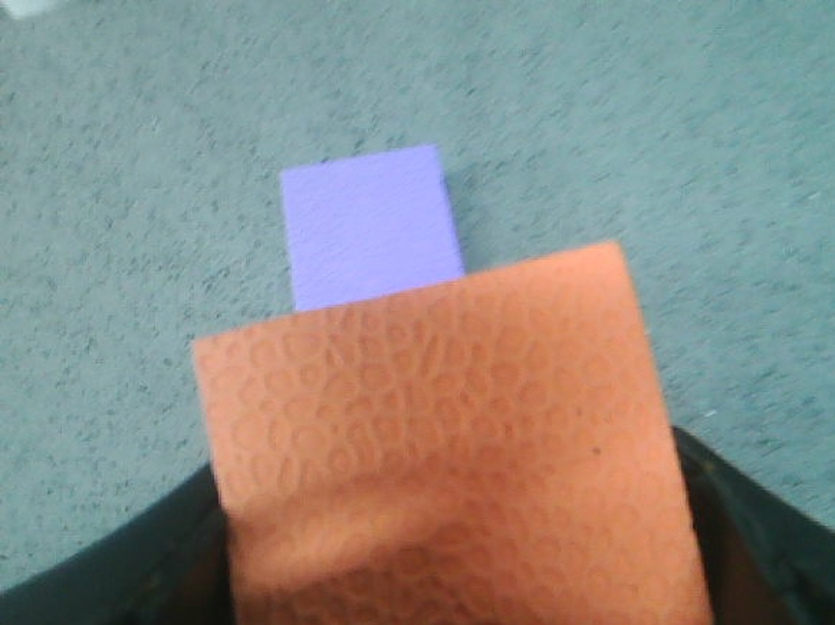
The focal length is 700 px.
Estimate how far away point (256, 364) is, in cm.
9.1
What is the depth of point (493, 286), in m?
0.095
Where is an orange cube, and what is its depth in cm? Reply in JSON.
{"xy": [447, 476], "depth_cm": 8.9}
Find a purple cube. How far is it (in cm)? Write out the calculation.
Position in the image: (371, 221)
Opposite edges: (287, 241), (451, 212)
Apparent size = sqrt((451 - 287)^2 + (241 - 212)^2) = 167 px
Real size ≈ 6.0 cm
Distance from the camera = focal length * real size / apparent size = 700 * 6.0 / 167 = 25.1 cm
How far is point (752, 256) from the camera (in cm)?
30.6
